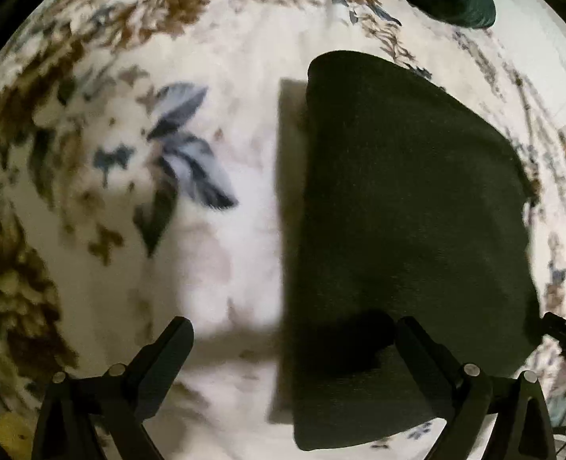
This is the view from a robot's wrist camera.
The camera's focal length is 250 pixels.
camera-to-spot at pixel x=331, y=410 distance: 9.9 centimeters
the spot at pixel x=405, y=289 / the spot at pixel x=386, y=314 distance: 1.6 centimeters
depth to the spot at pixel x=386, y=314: 10.6 centimeters
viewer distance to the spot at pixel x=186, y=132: 13.1 centimeters
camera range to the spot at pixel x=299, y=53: 16.5 centimeters
